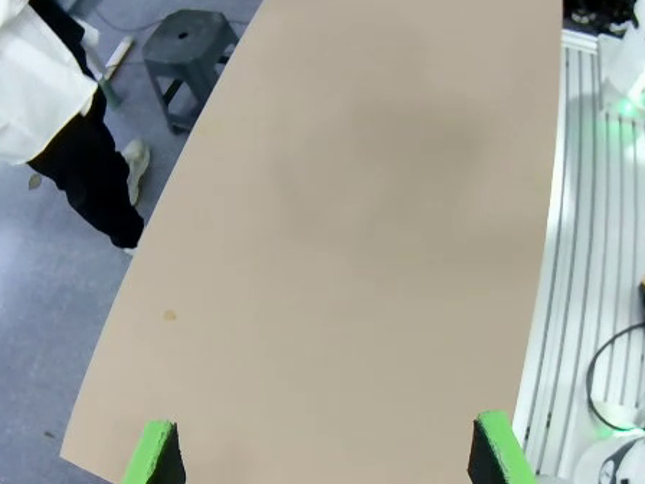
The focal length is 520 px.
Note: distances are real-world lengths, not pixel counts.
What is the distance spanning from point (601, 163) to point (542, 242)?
13.20 inches

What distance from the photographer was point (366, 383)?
65.7 cm

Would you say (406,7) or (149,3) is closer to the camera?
(406,7)

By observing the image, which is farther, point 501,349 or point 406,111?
point 406,111

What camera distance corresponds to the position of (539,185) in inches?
29.29

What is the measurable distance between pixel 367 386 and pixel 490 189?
13.49 inches

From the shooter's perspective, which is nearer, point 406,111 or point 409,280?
point 409,280

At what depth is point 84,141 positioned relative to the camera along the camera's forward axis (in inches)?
47.66

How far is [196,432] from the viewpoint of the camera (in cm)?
65.8

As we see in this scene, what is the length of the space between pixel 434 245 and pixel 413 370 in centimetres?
18.1

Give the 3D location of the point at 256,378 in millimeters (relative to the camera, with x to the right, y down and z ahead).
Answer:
(-88, 181, 680)

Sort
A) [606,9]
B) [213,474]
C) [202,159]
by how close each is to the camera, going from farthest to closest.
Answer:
1. [606,9]
2. [202,159]
3. [213,474]

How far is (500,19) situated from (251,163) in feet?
1.809

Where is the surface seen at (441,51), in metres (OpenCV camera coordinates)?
(0.212, -0.346, 0.886)

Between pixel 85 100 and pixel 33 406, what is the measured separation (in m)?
1.167

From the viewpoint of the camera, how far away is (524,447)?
718 millimetres

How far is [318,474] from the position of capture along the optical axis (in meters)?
0.614

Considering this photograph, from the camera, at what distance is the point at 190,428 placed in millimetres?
662

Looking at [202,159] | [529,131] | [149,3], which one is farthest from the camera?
[149,3]

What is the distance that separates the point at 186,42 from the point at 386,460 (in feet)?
5.044

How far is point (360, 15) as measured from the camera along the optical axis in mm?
954

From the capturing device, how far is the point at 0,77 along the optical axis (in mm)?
925

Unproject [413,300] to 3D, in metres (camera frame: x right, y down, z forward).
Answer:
(0.124, 0.078, 0.696)
